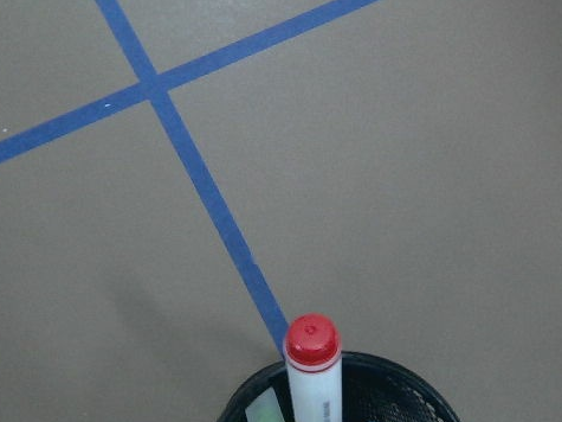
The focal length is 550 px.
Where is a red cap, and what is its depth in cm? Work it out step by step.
Location: (312, 340)
Edges: (284, 342), (340, 342)
Apparent size = 340 - 284 = 56 px
Physical size: about 1.5 cm
Distance from the camera = focal length * physical size / apparent size = 550 * 1.5 / 56 = 14.7 cm
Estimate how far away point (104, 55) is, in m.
0.278
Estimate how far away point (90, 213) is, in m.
0.265
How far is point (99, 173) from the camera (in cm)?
26.9
